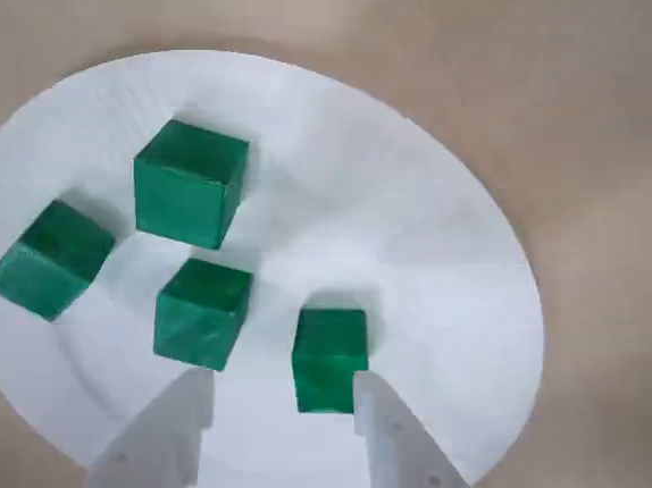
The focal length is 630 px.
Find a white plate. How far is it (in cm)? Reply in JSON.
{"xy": [425, 238], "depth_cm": 13.6}
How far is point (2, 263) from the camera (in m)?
0.12
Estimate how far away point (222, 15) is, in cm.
12.2
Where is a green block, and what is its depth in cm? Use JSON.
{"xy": [328, 358], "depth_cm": 13.4}
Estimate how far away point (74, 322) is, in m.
0.16
